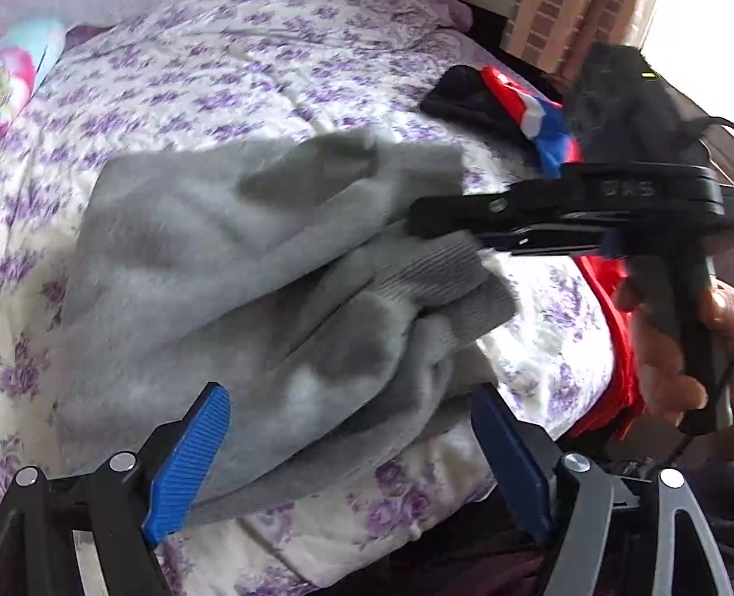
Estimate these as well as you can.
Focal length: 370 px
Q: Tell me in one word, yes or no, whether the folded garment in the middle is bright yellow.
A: No
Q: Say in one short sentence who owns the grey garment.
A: I can't tell from the photo who owns the grey garment.
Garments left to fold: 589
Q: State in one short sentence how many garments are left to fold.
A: There are 589 garments left to fold.
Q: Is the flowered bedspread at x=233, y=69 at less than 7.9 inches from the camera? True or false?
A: False
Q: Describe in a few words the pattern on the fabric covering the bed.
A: Purple flowers on white
